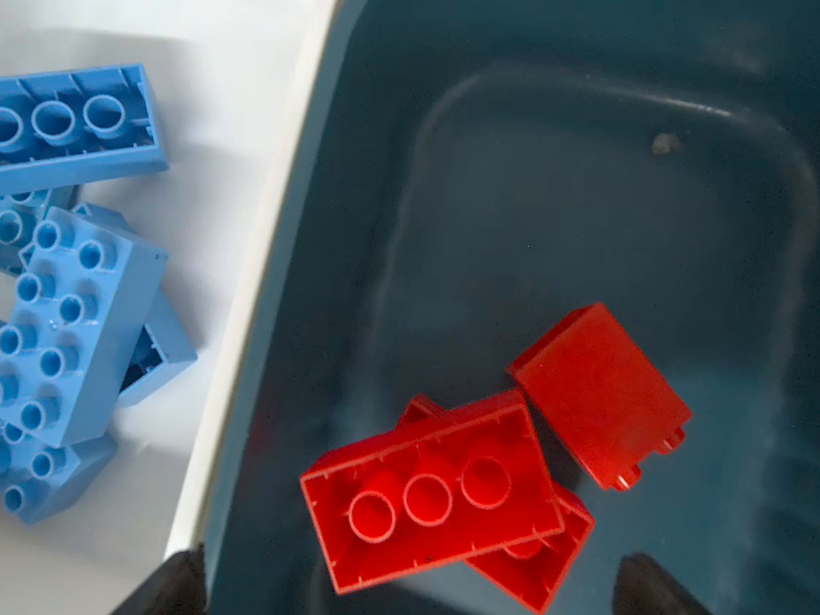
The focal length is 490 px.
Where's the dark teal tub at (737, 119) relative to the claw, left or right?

right

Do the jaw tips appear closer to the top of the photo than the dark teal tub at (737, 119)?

no

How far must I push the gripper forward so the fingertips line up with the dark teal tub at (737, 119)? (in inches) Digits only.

4

